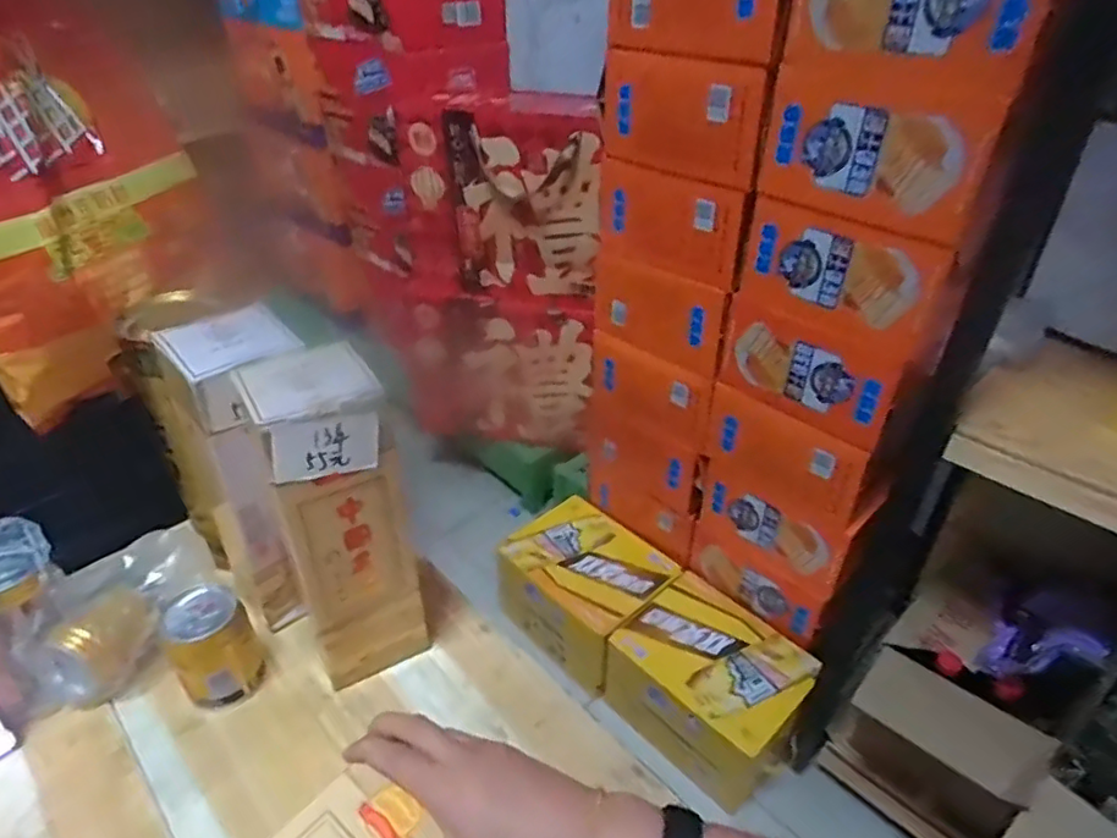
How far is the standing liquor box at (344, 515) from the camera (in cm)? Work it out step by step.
Edge pixels: (294, 350), (393, 666)
Real size: about 27.5 cm
Size in the image = sqrt((393 - 294)^2 + (666 - 350)^2) = 331 px
Focal length: about 690 px
Depth = focal length * real size / size in the image = 690 * 27.5 / 331 = 57.3 cm
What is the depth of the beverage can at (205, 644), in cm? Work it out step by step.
Edge pixels: (185, 590), (239, 699)
Real size: about 10.3 cm
Size in the image = sqrt((239 - 185)^2 + (699 - 590)^2) = 122 px
Depth = focal length * real size / size in the image = 690 * 10.3 / 122 = 58.3 cm
